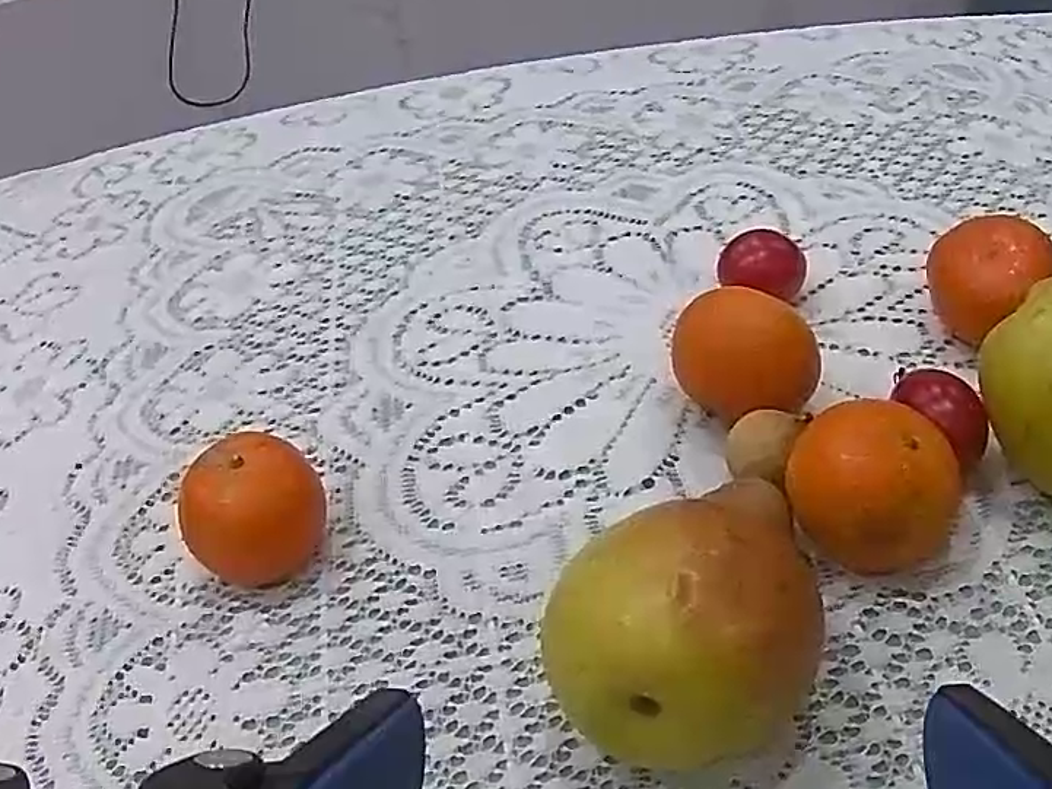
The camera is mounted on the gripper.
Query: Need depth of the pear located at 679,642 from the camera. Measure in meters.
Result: approximately 0.219m
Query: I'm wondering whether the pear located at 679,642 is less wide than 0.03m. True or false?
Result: false
